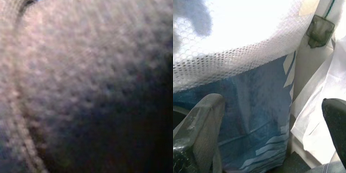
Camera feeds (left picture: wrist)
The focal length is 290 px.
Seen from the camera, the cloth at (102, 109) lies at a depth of 6.5 centimeters.
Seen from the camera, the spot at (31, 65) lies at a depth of 6.9 centimeters.
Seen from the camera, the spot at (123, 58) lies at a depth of 6.7 centimeters.
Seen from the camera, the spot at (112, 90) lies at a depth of 6.5 centimeters.
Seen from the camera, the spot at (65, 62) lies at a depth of 6.8 centimeters.
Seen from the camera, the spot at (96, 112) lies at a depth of 6.5 centimeters.
